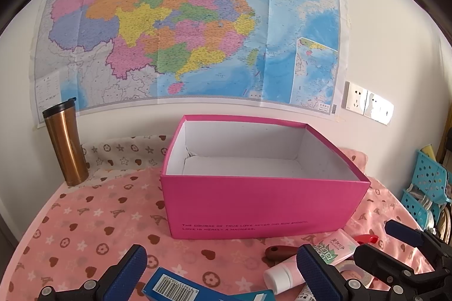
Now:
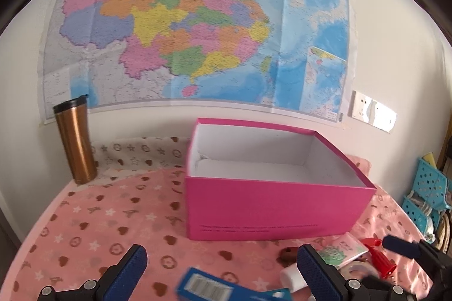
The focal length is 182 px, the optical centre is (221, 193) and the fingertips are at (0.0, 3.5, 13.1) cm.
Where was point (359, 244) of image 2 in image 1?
[352, 242]
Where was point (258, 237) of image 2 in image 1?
[242, 235]
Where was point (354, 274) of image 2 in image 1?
[346, 274]
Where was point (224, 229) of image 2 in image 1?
[206, 227]
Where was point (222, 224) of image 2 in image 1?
[204, 222]
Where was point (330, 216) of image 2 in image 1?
[320, 212]
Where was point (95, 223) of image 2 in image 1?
[84, 223]
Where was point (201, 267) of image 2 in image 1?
[182, 266]
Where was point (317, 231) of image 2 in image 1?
[307, 228]
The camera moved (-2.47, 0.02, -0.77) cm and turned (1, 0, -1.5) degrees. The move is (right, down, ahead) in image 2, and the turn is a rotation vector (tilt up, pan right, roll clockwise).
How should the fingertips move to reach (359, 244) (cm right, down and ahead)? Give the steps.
Same point in image 1: (352, 242)
Lens distortion: too large to triangulate
Estimated depth ≈ 21.2 cm
Right of the camera ≈ 21.1 cm
Down from the camera ≈ 7.8 cm
Offset = (right, down, depth) − fingertips = (21.1, 7.8, 21.2) − (0.0, 3.5, 13.1) = (21.1, 4.3, 8.1) cm
If I closed now, would that point be between the fingertips? no
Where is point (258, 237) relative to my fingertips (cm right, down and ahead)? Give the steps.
Same point in image 1: (242, 235)
Lens distortion: small
With the camera's turn undone = (242, 235) rotated by (-1, 0, 1.5) degrees = (241, 239)
Shift in x = 241 − 258 = -17 px
Pixels from centre = 241 − 221 = 20 px
Depth = (focal length × move right − pixels from centre × move ahead) ÷ shift = (182 × (-2.47) − 20 × (-0.77)) ÷ (-17) = (-449.54 − (-15.4)) ÷ (-17) = -434.14 ÷ (-17) = 25.5 cm
Right of the camera = (x − centre x) × depth ÷ focal length = (258 − 221) × 25.5 ÷ 182 = 5.2 cm
Down from the camera = (y − centre y) × depth ÷ focal length = (237 − 193) × 25.5 ÷ 182 = 6.2 cm
Offset = (right, down, depth) − fingertips = (5.2, 6.2, 25.5) − (0.0, 3.5, 13.1) = (5.2, 2.7, 12.4) cm
If I closed now, would that point be between the fingertips? no
